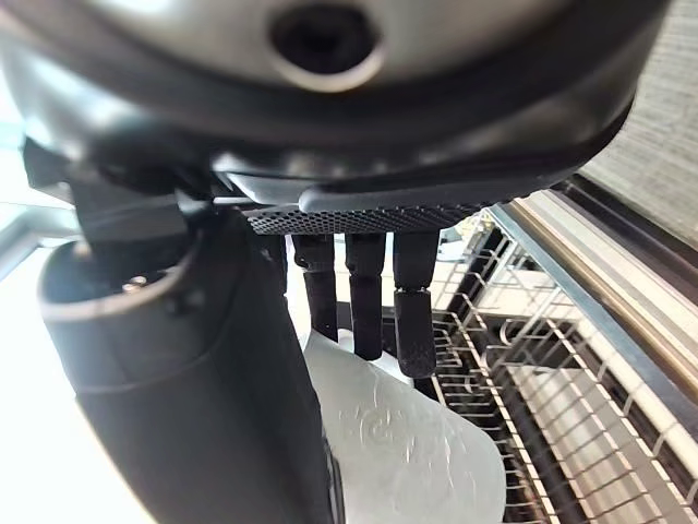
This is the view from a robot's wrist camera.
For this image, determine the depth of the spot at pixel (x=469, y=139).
5.1 cm

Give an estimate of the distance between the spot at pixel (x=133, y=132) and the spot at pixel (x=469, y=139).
4.8 cm

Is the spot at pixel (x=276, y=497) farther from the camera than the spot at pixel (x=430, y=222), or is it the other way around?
the spot at pixel (x=430, y=222)

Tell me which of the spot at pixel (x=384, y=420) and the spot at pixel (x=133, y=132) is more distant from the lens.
the spot at pixel (x=384, y=420)

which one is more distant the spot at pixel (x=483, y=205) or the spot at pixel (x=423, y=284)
the spot at pixel (x=423, y=284)

